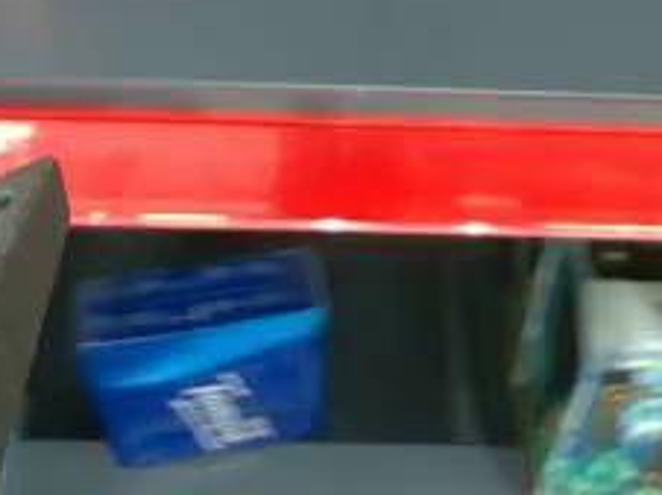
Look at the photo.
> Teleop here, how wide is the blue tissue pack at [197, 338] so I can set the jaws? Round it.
6 inches
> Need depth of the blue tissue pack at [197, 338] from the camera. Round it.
22 inches
